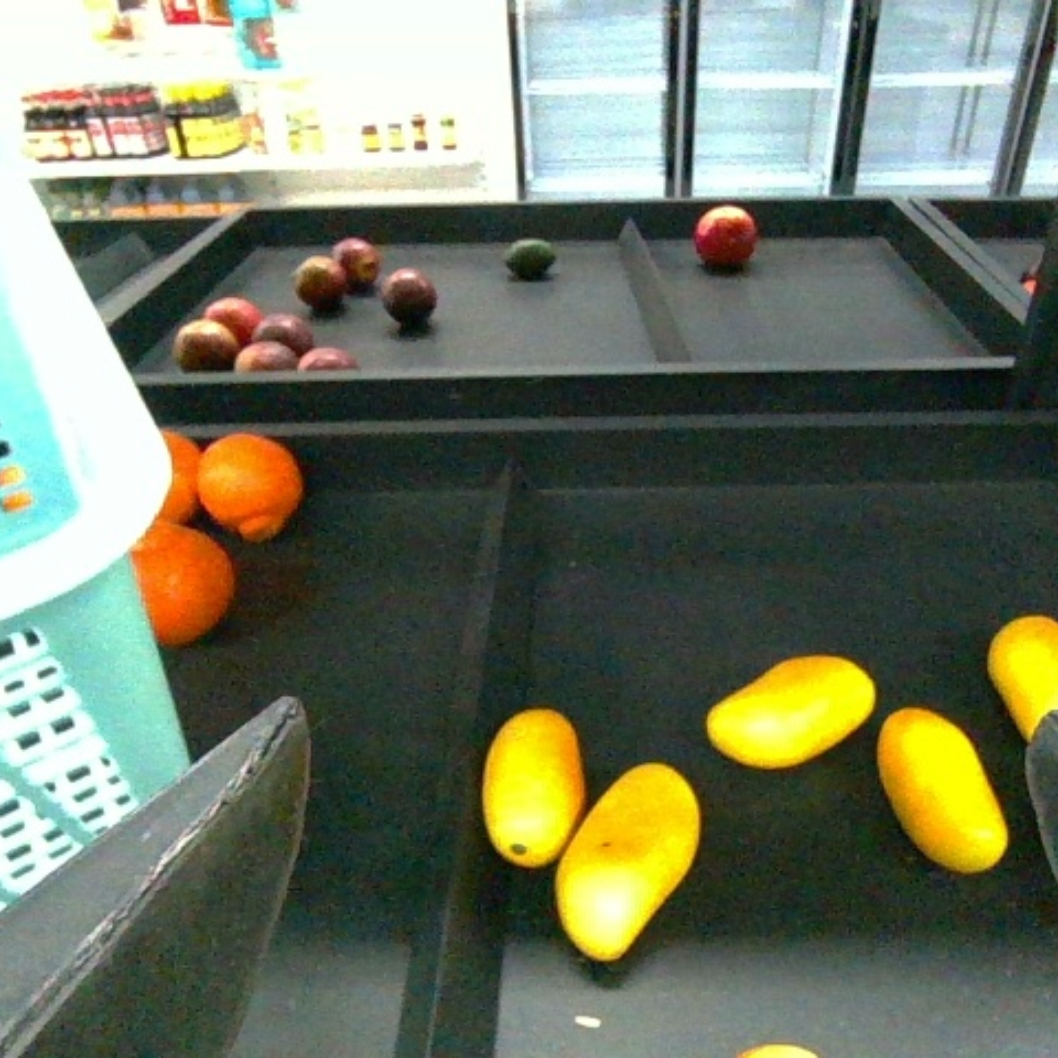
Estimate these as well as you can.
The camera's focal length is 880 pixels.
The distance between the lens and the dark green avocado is five feet.
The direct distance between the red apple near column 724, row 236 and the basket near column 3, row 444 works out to four feet.
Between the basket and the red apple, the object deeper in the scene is the red apple.
